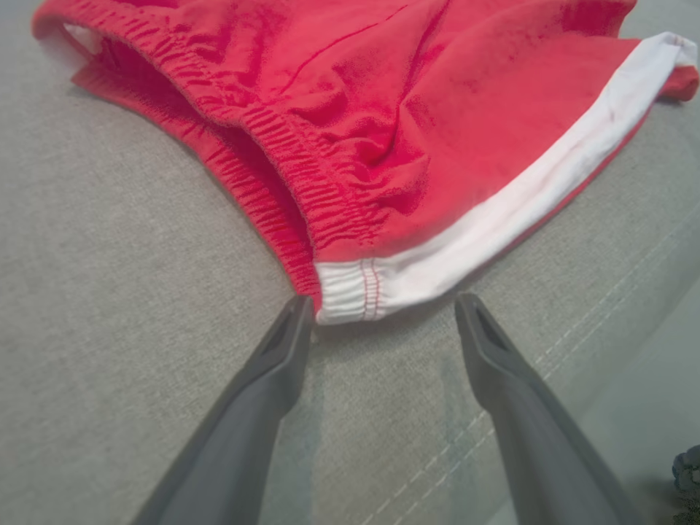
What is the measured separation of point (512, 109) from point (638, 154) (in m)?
0.081

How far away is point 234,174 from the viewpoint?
14.1cm

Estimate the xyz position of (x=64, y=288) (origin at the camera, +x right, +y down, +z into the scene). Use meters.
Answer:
(-0.092, 0.008, 0.123)

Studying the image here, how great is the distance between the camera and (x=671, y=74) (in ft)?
0.665

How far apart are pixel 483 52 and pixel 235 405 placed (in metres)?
0.195

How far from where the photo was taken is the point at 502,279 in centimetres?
13.7

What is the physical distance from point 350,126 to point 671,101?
239 mm

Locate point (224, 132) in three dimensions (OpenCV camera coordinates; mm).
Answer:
(-49, -51, 148)

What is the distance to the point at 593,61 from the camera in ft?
0.652

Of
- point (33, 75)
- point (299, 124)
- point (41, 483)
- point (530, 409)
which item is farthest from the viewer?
point (33, 75)

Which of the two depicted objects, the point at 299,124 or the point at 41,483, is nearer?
the point at 41,483

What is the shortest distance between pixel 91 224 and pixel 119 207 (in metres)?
0.011

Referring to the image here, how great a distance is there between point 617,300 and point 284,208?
0.146m

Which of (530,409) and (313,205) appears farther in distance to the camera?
(313,205)

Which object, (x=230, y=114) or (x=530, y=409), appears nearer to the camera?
(x=530, y=409)

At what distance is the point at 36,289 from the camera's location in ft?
0.402

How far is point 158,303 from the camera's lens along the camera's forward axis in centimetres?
12.2

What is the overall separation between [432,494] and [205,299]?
0.309 feet

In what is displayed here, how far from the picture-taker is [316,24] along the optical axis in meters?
0.217

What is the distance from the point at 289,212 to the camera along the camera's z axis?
0.443 feet

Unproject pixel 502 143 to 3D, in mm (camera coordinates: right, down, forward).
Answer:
(72, -57, 165)

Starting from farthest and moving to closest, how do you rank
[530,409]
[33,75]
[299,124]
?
[33,75]
[299,124]
[530,409]

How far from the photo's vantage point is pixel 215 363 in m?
0.113
